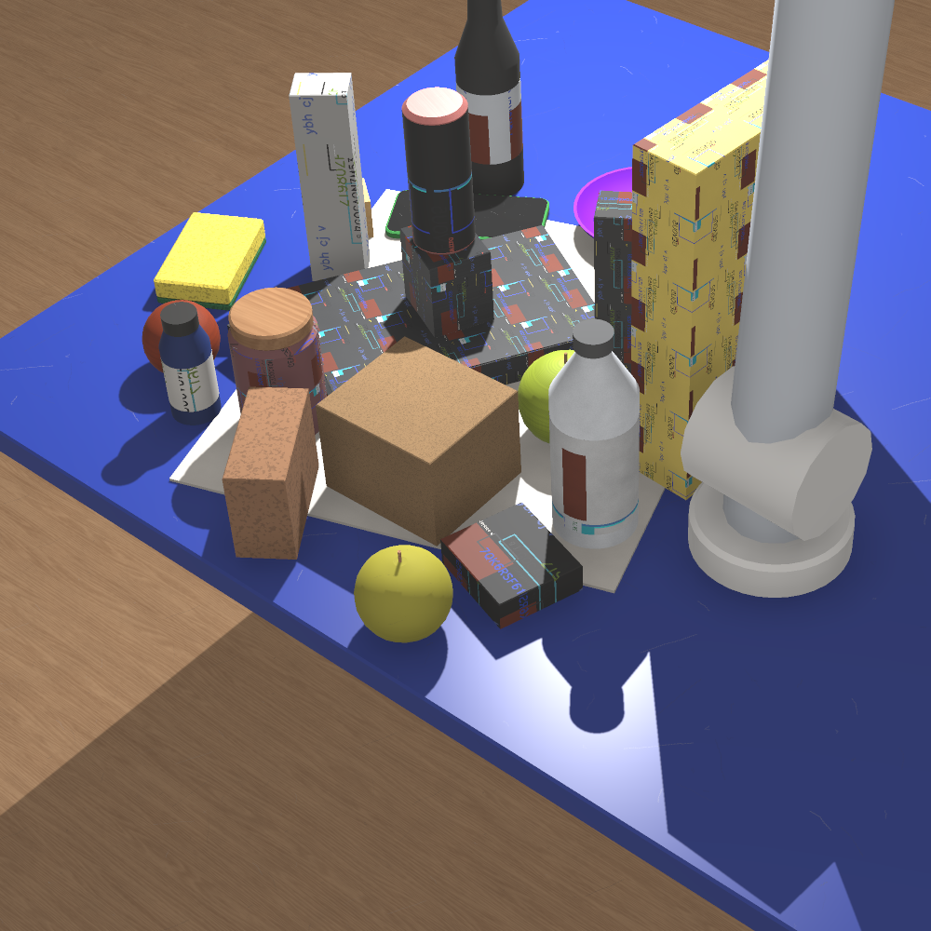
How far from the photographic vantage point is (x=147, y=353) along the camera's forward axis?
1694mm

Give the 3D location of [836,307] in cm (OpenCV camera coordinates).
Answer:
(25.3, -10.8, 135.7)

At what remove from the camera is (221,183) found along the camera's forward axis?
3293mm

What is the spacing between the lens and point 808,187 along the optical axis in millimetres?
1289

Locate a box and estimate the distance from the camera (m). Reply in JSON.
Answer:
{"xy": [330, 172], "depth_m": 1.730}

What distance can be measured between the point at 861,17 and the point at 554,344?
523 mm

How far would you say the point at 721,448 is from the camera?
56.89 inches

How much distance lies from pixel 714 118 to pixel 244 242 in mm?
557

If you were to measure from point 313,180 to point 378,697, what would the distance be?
0.88 meters

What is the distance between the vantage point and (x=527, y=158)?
1.95 meters

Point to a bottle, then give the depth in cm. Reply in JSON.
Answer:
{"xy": [188, 366], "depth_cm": 162.8}

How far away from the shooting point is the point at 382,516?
1.57 m

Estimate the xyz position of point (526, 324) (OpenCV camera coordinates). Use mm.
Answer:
(52, -121, 1702)

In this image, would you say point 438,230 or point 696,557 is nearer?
point 696,557

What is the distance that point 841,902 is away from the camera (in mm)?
1287

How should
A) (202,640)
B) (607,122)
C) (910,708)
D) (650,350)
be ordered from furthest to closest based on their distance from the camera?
(202,640) → (607,122) → (650,350) → (910,708)

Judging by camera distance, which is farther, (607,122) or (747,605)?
(607,122)

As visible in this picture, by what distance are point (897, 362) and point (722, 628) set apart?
349 mm

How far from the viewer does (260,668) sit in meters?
2.48
